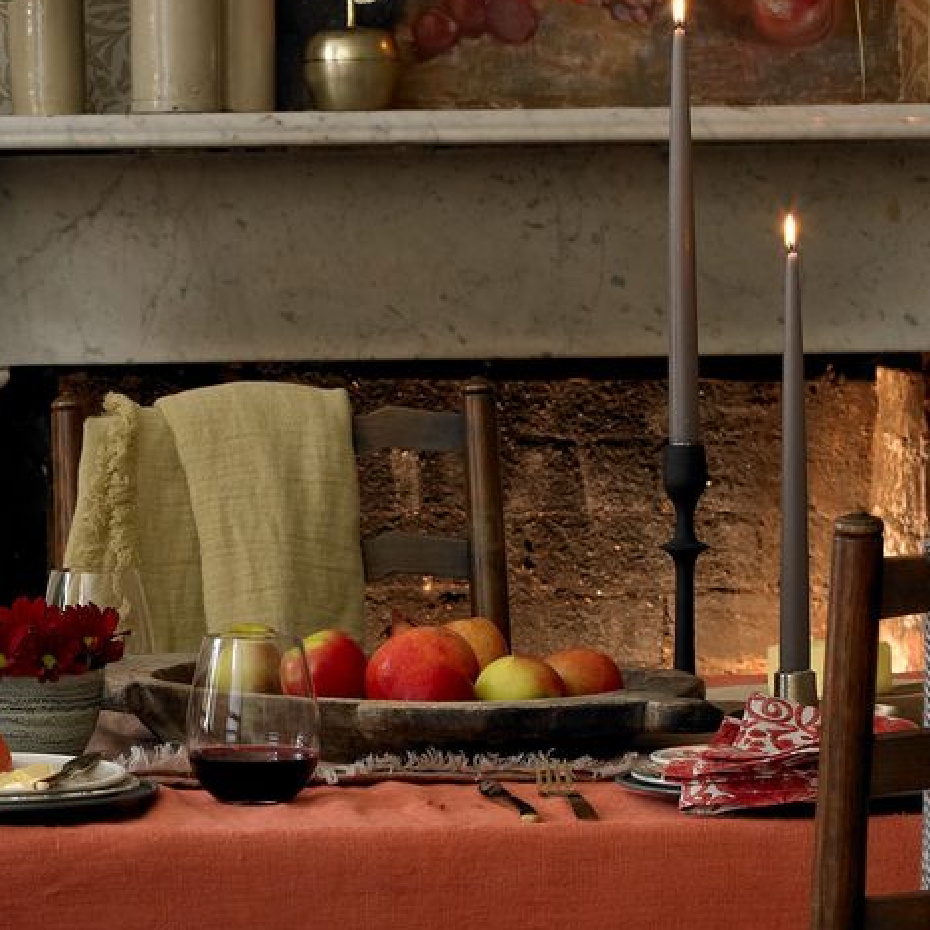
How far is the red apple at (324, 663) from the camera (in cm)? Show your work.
Edge pixels: (281, 663), (368, 663)
True size ≈ 6.8 cm
Size in pixels = 368 − 281 = 87 px
Focal length ≈ 5420 px
Distance from the camera = focal length × true size / size in pixels = 5420 × 6.8 / 87 = 423.6 cm
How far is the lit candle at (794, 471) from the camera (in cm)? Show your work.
Edge pixels: (794, 210), (791, 675)
True size ≈ 35.4 cm
Size in pixels = √((794 − 791)² + (675 − 210)²) = 465 px
Distance from the camera = focal length × true size / size in pixels = 5420 × 35.4 / 465 = 412.6 cm
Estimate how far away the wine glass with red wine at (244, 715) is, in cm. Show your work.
Edge pixels: (252, 626), (252, 805)
True size ≈ 13.2 cm
Size in pixels = 805 − 626 = 179 px
Distance from the camera = focal length × true size / size in pixels = 5420 × 13.2 / 179 = 399.7 cm
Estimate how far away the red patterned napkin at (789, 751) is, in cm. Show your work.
Edge pixels: (656, 758), (916, 728)
True size ≈ 19.2 cm
Size in pixels = √((916 − 656)² + (758 − 728)²) = 262 px
Distance from the camera = focal length × true size / size in pixels = 5420 × 19.2 / 262 = 397.2 cm
